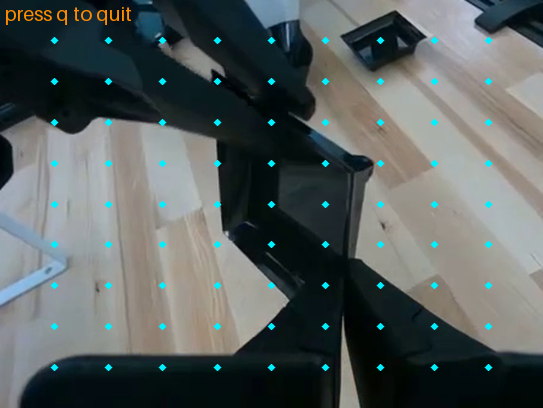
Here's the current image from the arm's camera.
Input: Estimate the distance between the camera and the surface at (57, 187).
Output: Somewhere near 43.0 centimeters.
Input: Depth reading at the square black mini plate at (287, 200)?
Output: The camera is 11.2 centimeters from the square black mini plate at (287, 200).
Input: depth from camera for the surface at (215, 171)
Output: Approximately 36.0 centimeters.
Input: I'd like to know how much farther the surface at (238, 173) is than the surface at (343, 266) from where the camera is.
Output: I'd say 2.7 centimeters.
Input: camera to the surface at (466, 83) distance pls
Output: About 31.6 centimeters from the camera.
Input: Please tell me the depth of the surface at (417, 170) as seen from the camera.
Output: It's about 28.4 centimeters away.
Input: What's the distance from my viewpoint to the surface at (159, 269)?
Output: Looks like 31.6 centimeters.
